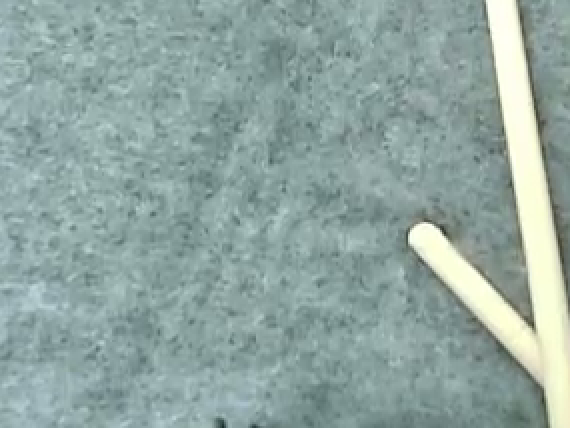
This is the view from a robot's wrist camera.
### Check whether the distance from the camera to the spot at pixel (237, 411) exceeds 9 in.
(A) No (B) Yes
(A) No

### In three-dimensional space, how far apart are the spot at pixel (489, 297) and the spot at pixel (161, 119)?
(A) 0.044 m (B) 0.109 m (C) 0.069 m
(C) 0.069 m

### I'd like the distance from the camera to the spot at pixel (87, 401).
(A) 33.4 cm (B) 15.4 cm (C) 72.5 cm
(B) 15.4 cm

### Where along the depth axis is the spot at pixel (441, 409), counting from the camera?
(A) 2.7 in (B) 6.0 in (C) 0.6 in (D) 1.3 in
(B) 6.0 in

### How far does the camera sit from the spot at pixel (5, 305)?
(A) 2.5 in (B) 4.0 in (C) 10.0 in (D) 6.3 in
(D) 6.3 in

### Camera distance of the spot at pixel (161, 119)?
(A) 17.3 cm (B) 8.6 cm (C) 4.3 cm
(A) 17.3 cm

